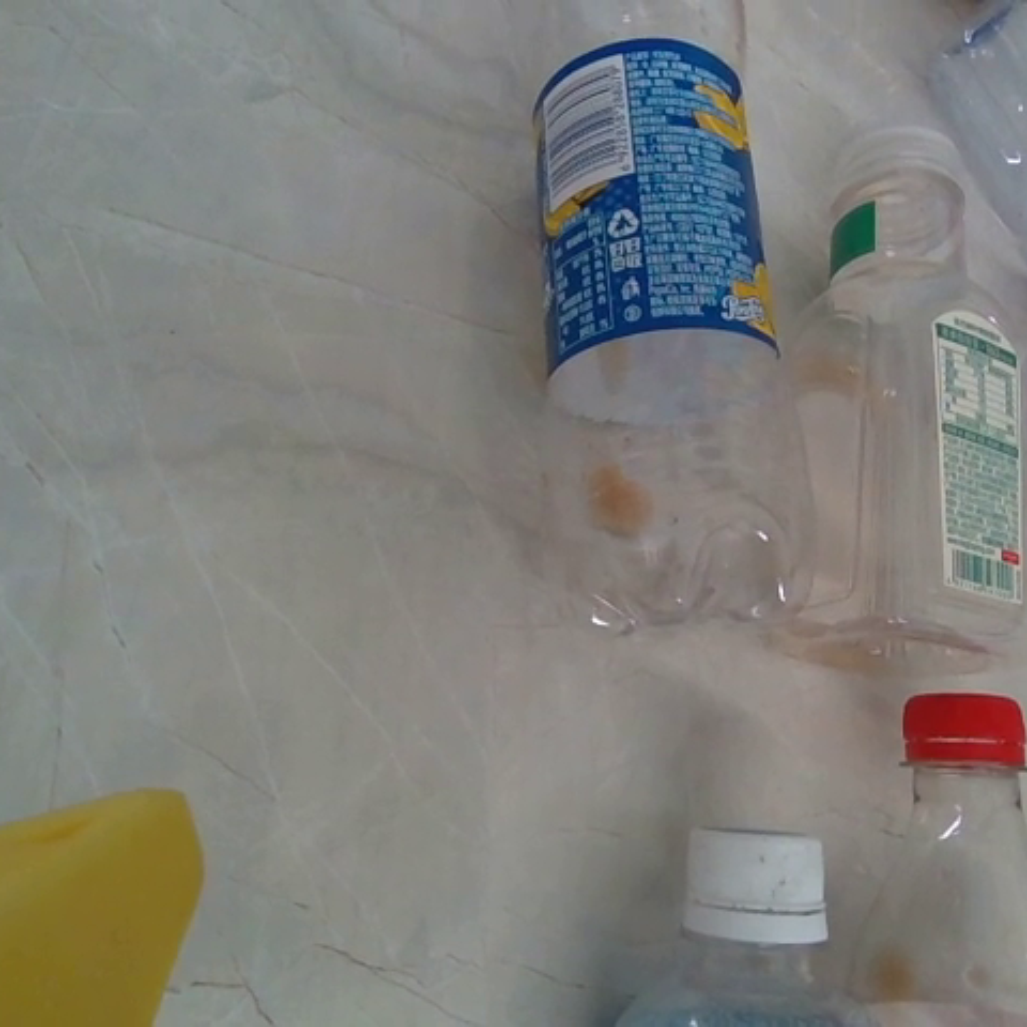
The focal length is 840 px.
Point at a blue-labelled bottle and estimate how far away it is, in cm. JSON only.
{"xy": [677, 480], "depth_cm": 17.7}
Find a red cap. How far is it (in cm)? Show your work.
Position in the image: (948, 726)
Opposite edges: (903, 726), (1025, 731)
Apparent span = √((1025 − 903)² + (731 − 726)²) = 122 px
Physical span ≈ 3.0 cm
Depth = focal length × physical span / apparent span = 840 × 3.0 / 122 = 20.7 cm
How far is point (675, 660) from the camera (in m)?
0.23
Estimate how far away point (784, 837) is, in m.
0.18
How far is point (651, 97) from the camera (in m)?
0.20
